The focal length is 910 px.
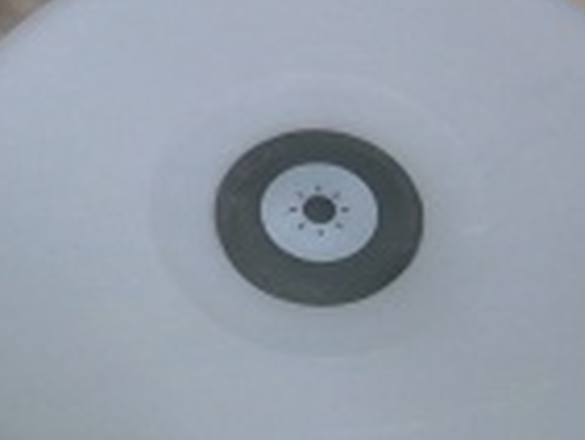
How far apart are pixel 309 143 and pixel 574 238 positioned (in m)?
0.02

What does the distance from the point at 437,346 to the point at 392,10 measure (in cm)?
3.3

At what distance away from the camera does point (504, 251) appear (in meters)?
0.07

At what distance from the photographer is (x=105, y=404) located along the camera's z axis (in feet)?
0.23

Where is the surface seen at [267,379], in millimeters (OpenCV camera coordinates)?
(-2, 12, 70)

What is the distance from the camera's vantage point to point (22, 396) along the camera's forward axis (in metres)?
0.07

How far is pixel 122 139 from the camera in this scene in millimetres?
78

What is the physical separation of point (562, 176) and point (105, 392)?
4.2 centimetres

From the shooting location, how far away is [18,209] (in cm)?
7.5

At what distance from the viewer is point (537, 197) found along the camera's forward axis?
0.08 m

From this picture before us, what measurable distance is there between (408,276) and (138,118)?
0.03 m

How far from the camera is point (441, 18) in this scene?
0.09 metres

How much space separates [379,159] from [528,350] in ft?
0.06

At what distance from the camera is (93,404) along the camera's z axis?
6.9cm

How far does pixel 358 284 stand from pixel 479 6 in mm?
32

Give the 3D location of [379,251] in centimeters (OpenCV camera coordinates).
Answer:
(0.7, 0.2, 7.4)

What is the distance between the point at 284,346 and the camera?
2.78 inches

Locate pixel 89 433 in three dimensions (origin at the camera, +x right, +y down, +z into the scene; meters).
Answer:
(-0.015, 0.016, 0.068)
